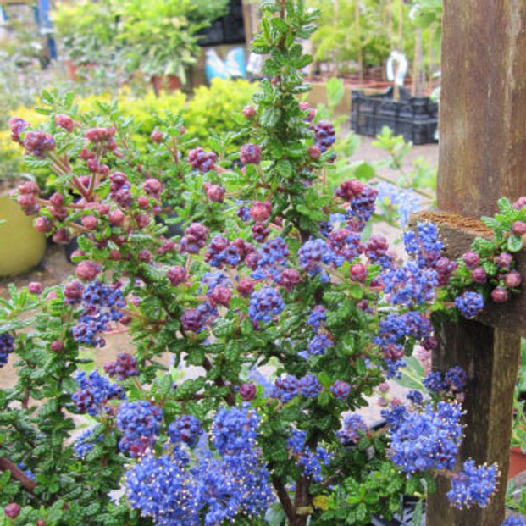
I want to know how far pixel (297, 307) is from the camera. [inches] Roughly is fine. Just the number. 32
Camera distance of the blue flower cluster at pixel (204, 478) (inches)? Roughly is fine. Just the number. 31
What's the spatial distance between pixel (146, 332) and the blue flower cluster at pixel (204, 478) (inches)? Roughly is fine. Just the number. 5
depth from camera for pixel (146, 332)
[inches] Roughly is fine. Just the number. 32
